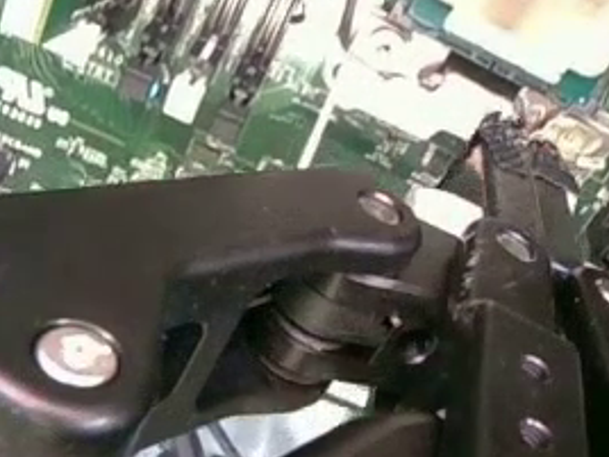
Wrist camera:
the spot at (273,330)–the spot at (105,176) distance (mm):
133
range to the spot at (316,42) (mm):
204
distance from camera to the spot at (105,176) (mm):
233
depth to the spot at (182,194) (mm):
99
the spot at (346,5) observed depth (mm):
192
estimated depth of the spot at (226,30) (mm):
202
